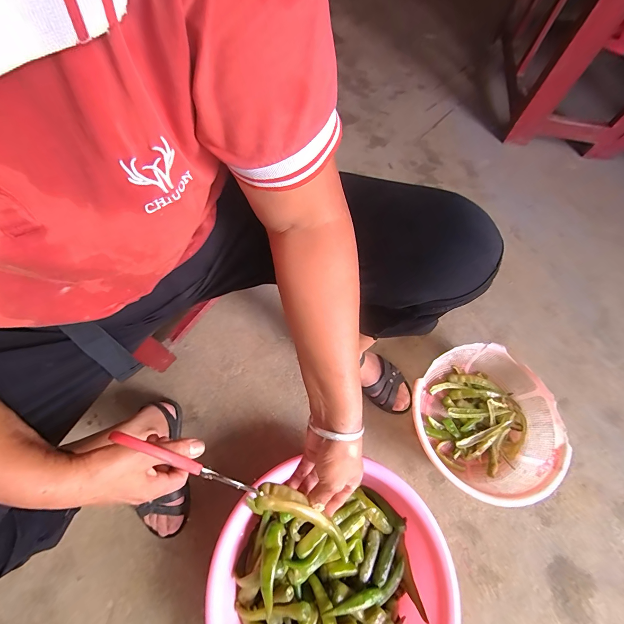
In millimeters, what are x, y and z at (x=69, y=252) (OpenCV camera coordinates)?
(-171, -42, 223)

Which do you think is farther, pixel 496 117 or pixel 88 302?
pixel 496 117

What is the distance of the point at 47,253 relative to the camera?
0.217m

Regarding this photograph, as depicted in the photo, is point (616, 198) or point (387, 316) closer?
point (387, 316)

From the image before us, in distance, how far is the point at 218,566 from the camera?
0.474m

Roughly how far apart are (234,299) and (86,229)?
57.2 cm

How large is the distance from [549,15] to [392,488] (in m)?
1.260

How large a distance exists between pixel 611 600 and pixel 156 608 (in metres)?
0.802

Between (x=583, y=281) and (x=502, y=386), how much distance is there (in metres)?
0.430

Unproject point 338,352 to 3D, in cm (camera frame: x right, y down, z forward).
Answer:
(2.8, 4.2, 32.4)

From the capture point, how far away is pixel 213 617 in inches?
17.79

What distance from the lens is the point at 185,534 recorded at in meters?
0.586

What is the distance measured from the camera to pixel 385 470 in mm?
534

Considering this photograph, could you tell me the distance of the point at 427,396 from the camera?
0.700m

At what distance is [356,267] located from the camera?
1.062 ft

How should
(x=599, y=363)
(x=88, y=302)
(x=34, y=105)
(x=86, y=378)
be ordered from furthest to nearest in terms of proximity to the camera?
(x=599, y=363)
(x=86, y=378)
(x=88, y=302)
(x=34, y=105)

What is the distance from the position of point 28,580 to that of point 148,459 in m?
0.509

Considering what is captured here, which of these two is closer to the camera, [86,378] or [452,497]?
[86,378]

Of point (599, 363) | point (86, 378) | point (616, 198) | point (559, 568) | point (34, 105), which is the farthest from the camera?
point (616, 198)

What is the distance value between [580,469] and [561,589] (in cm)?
22.1

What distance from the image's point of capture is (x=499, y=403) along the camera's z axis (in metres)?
0.659

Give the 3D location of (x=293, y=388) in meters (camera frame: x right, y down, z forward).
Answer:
(-0.042, 0.173, 0.712)

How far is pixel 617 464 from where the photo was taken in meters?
0.660
